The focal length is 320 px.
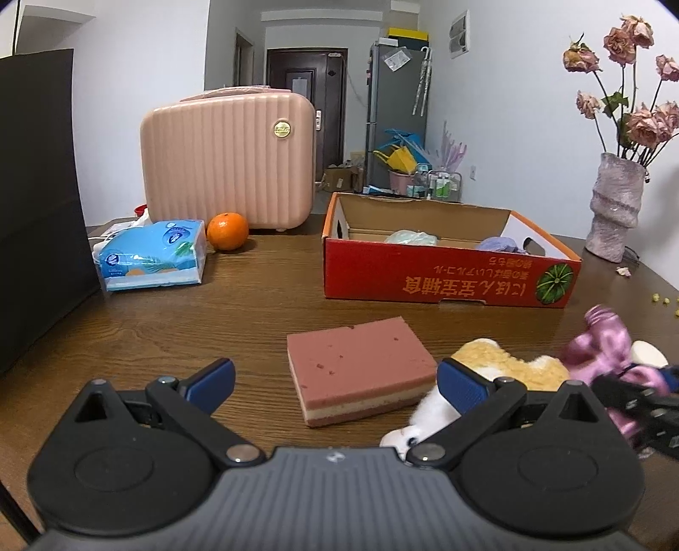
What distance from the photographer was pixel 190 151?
0.45 metres

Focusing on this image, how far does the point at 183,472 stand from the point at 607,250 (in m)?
0.81

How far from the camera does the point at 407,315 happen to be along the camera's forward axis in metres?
0.33

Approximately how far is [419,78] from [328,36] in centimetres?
215.3

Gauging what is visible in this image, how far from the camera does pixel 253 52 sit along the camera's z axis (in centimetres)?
320.0

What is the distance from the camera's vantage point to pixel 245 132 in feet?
1.45

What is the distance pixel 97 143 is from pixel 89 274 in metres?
3.10

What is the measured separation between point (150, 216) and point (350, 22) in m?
4.71

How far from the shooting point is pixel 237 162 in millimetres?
464

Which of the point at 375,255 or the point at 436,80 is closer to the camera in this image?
the point at 375,255

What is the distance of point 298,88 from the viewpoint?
4.02m

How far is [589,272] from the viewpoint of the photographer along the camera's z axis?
46.4 cm

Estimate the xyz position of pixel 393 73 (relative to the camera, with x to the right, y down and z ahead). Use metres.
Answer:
(0.525, -1.976, 2.480)

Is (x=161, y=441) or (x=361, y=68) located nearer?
(x=161, y=441)

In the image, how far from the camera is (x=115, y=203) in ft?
8.37

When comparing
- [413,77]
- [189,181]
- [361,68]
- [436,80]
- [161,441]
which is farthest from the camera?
[361,68]

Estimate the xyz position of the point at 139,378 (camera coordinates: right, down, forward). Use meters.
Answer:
(-0.171, 0.082, 0.227)

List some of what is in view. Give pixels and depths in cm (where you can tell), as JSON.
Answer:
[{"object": "blue tissue pack", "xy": [153, 259], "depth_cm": 33.5}, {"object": "black bag", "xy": [38, 204]}, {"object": "pink sponge", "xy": [357, 369], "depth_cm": 21.3}, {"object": "red cardboard box", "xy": [446, 284], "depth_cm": 33.8}, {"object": "pink suitcase", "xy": [229, 157], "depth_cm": 45.8}]
